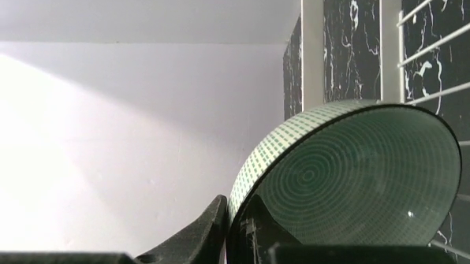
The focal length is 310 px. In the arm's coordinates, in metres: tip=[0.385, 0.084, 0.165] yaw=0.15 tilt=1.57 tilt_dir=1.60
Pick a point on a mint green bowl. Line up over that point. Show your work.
Mint green bowl: at (351, 172)
Where the gripper would land: (430, 203)
Offset right in the picture ≈ -0.003 m
Offset up in the picture ≈ 0.023 m
Picture right, in the arm's axes = (cos(yaw), sin(yaw)) = (cos(0.15), sin(0.15)) = (0.989, 0.149)
Picture up, in the arm's axes = (-sin(yaw), cos(yaw)) = (-0.149, 0.989)
Move = offset right × picture right + offset up × picture up = -0.003 × (0.989, 0.149) + 0.023 × (-0.149, 0.989) = (-0.006, 0.022) m
New position = tip + move = (0.385, 0.084) + (-0.006, 0.022) = (0.379, 0.106) m
Distance to move = √((-0.006)² + 0.022²) = 0.023 m
Lined up to begin with (within 0.02 m)? 0.023 ≥ 0.02, so no
